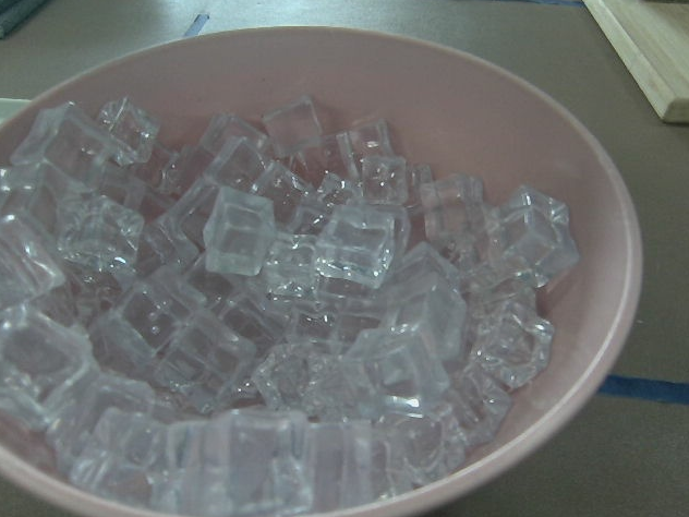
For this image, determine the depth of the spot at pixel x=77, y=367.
Roughly 126 mm.
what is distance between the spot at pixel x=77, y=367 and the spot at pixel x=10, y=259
It comes to 45 mm.
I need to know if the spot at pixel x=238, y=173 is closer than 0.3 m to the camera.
Yes
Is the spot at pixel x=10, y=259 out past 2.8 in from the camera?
Yes
